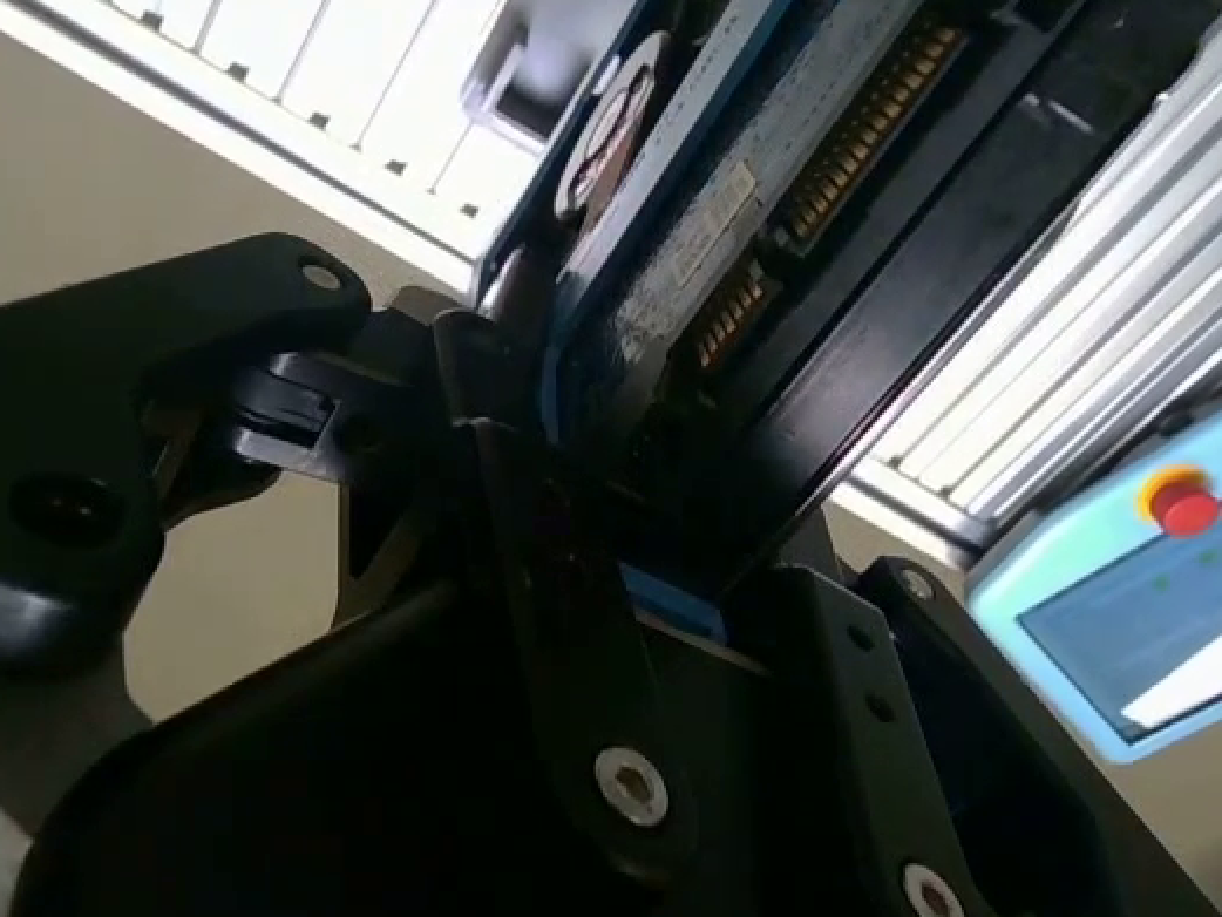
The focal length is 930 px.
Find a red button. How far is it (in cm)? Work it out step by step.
Pixel: (1183, 507)
Edges: (1168, 485), (1202, 530)
Span in the image = sqrt((1202 - 1168)^2 + (530 - 485)^2) = 56 px
Physical span: about 2.9 cm
Depth = focal length * physical span / span in the image = 930 * 2.9 / 56 = 48.2 cm
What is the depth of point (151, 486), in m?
0.073
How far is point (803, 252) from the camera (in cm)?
10.3
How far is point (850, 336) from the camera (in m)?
0.101
